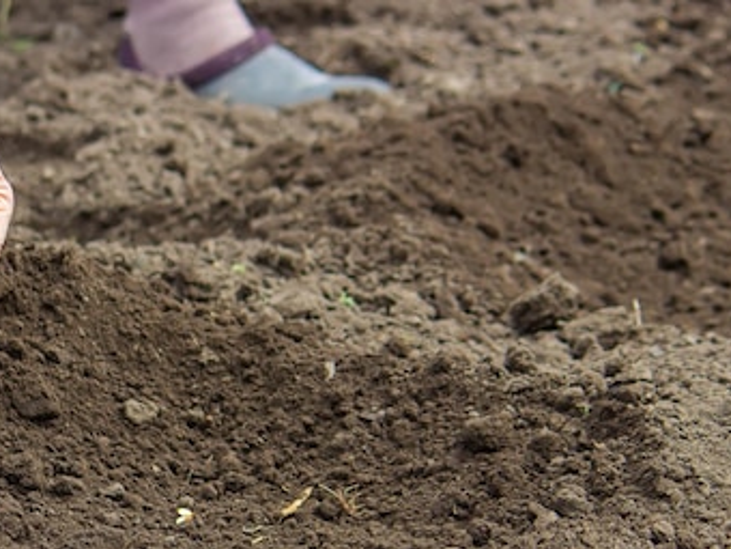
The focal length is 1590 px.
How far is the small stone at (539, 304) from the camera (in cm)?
343.6
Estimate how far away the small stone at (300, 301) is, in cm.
335.7
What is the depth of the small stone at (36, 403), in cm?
287.7
